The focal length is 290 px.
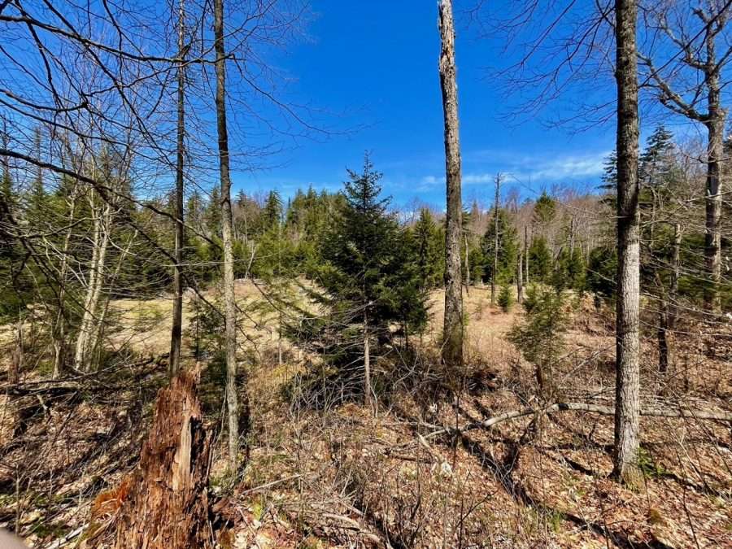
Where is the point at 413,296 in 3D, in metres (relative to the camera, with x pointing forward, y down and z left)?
(8.40, 0.63, -1.36)

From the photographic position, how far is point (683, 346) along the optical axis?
6.17 meters

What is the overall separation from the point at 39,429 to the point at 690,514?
733cm

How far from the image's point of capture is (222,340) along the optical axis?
762 centimetres

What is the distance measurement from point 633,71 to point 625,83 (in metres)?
0.14

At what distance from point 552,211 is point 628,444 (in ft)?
70.4

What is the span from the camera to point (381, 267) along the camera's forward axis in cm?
827

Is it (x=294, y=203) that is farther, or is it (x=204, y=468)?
(x=294, y=203)

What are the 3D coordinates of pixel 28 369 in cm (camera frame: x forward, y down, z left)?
(679, 219, 777)

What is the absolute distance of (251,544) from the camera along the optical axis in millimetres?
2471

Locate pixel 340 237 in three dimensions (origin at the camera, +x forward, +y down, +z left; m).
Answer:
(8.40, -1.07, 0.73)

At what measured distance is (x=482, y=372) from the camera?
716 cm

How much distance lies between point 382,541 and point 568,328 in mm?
14718

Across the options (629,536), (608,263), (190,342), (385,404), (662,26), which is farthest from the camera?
(608,263)

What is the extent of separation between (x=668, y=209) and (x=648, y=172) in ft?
2.14

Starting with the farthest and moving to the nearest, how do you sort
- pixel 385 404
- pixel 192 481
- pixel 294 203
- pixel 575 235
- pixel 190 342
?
pixel 294 203 > pixel 575 235 > pixel 190 342 > pixel 385 404 > pixel 192 481

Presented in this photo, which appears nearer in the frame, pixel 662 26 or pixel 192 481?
pixel 192 481

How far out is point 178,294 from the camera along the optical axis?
5.27m

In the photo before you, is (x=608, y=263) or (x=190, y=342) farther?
(x=608, y=263)

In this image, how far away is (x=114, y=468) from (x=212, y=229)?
3.89 metres

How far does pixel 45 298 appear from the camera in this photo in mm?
2367

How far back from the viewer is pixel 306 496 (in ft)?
9.24

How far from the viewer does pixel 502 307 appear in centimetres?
1906
